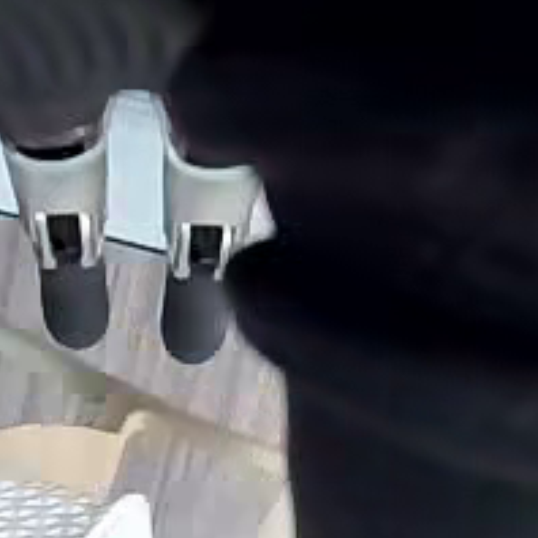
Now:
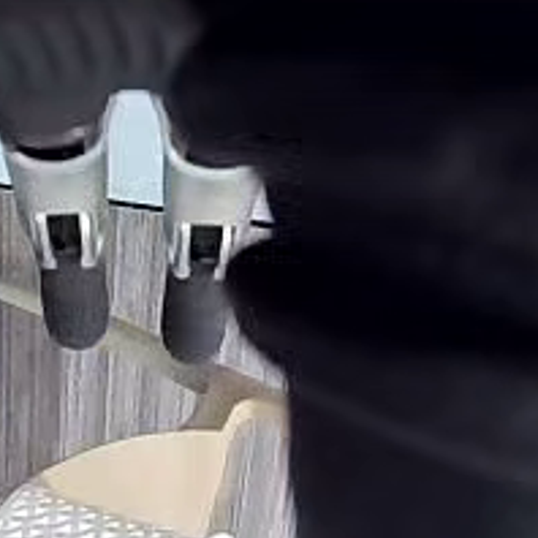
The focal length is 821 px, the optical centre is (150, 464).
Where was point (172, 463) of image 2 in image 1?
[72, 455]
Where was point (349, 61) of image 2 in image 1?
on the gripper
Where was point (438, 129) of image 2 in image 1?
on the gripper
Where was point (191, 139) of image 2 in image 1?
on the gripper
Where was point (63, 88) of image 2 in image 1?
on the gripper
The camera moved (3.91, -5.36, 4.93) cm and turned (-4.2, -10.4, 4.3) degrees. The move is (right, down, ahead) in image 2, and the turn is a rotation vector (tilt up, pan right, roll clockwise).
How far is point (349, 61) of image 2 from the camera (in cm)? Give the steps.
In image 1: it moves with the camera, so can't triangulate
Depth by eye: about 6.0 cm
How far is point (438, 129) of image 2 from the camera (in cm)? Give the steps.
In image 1: it moves with the camera, so can't triangulate
Depth by eye: about 5.9 cm
